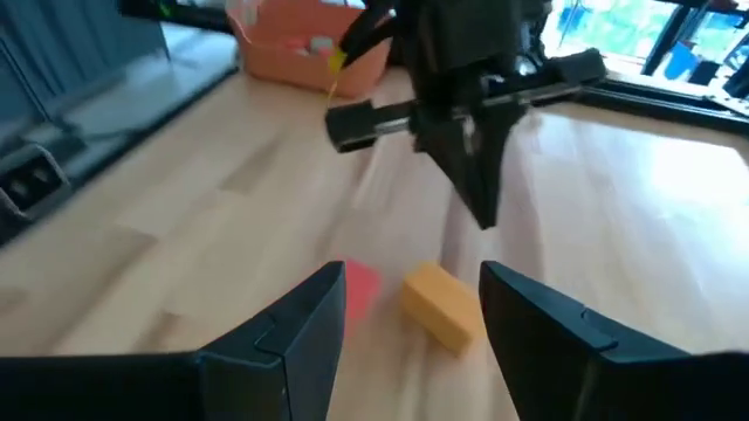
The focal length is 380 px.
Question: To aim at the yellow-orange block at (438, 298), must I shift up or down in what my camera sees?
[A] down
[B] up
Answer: A

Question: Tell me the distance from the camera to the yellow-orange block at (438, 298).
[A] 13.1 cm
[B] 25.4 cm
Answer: B

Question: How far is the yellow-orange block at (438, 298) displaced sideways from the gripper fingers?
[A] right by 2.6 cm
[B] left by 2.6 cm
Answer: A

